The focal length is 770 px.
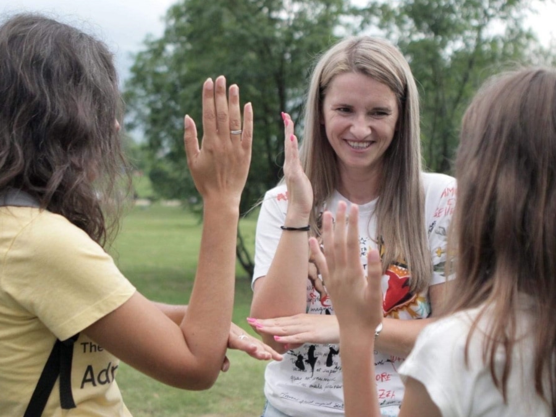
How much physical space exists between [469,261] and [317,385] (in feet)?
3.14

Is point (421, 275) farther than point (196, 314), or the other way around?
point (421, 275)

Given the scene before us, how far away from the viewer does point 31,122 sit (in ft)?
6.24

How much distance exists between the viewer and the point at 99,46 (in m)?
2.05

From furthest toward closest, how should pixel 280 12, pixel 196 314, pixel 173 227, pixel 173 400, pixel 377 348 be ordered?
1. pixel 173 227
2. pixel 280 12
3. pixel 173 400
4. pixel 377 348
5. pixel 196 314

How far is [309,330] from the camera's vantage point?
7.56ft

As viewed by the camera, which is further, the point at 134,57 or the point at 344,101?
the point at 134,57

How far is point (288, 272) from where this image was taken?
246 cm

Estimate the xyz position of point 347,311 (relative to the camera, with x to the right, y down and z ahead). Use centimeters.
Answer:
(16, 23, 174)

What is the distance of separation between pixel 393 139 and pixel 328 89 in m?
0.30

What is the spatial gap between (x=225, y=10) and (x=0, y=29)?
44.5 ft

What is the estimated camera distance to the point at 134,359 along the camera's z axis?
1.80 m

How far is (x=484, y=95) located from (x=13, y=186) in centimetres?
113

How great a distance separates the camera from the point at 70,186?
187 centimetres

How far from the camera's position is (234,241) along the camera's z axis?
6.62ft

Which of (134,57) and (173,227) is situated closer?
(134,57)

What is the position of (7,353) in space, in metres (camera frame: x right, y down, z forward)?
(-0.63, 0.33, 1.78)

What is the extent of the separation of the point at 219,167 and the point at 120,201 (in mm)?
413

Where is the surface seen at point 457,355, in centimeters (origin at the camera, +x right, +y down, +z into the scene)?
(36, 29, 152)

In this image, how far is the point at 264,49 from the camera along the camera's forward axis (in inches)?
605

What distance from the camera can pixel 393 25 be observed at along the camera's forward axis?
1470 cm

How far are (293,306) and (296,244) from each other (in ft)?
0.66

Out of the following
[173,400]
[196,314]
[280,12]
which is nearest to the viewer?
[196,314]
